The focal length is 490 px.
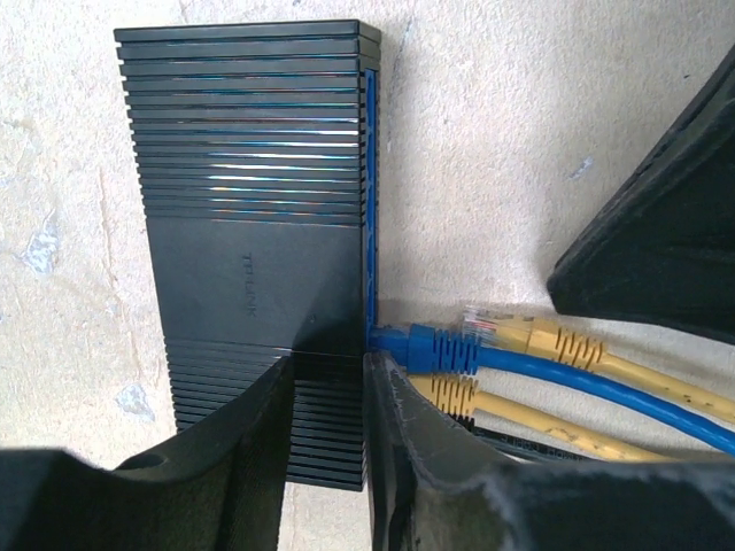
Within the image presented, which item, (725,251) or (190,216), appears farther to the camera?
(190,216)

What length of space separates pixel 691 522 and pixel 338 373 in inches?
4.74

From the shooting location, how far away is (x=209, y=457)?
7.4 centimetres

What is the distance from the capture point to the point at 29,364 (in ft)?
0.677

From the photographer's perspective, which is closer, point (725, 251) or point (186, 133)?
point (725, 251)

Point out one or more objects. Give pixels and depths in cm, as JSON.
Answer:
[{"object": "black ribbed switch", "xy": [253, 207], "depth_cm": 13.4}, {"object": "yellow plug", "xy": [454, 393], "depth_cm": 15.4}, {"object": "blue plug", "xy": [419, 342], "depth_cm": 15.1}]

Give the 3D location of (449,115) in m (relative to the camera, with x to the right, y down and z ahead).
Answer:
(0.024, -0.046, 0.143)

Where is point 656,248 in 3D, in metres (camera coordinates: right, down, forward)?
(0.066, -0.006, 0.113)

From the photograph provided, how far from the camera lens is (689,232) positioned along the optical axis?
10.6cm

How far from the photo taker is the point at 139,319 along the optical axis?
0.188 metres

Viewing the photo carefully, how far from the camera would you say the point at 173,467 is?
0.067 meters

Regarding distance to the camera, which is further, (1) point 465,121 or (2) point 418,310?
(2) point 418,310

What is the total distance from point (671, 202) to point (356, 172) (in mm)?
71

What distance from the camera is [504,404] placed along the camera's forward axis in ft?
0.512

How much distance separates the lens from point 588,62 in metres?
0.132

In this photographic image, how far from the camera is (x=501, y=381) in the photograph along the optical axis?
166mm

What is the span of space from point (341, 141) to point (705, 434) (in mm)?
127

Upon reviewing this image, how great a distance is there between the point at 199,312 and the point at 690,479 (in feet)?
0.450
